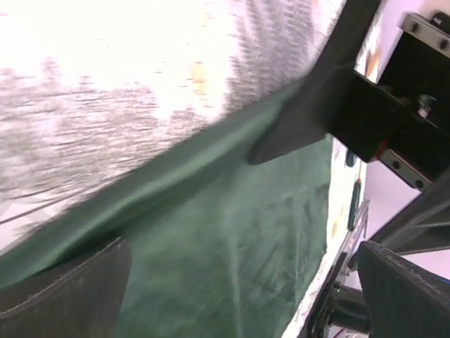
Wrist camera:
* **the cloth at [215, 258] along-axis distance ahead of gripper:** 3.9 cm
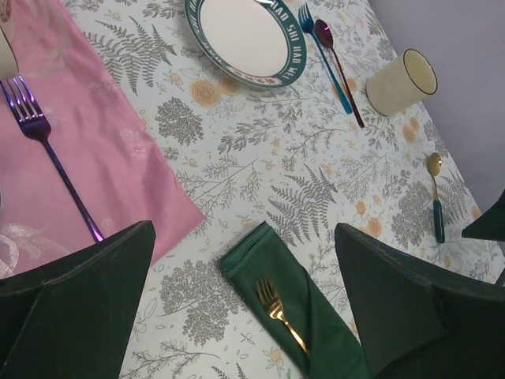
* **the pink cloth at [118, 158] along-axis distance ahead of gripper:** 14.9 cm
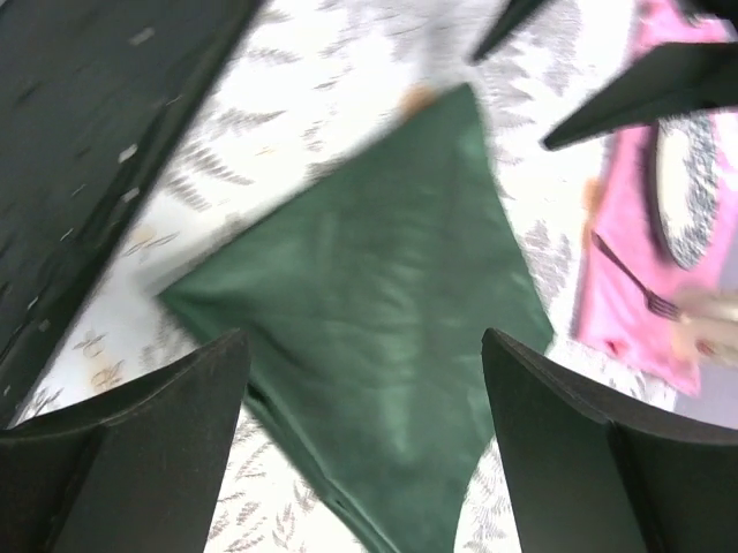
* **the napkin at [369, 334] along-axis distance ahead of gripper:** 7.2 cm
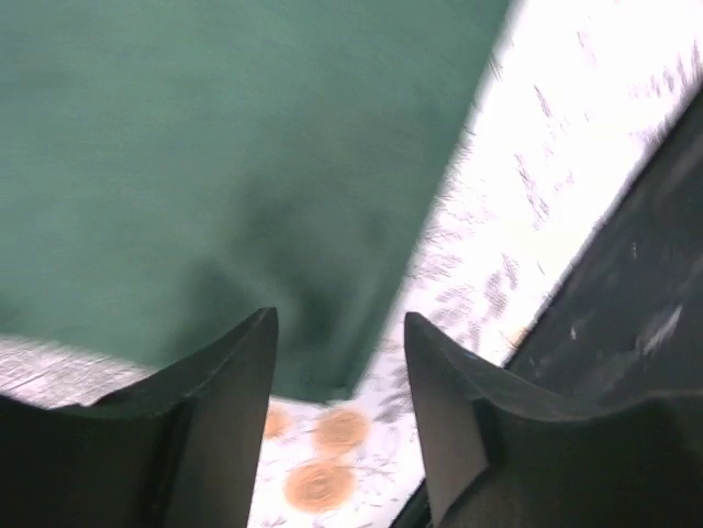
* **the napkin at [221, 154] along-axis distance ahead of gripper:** 5.7 cm
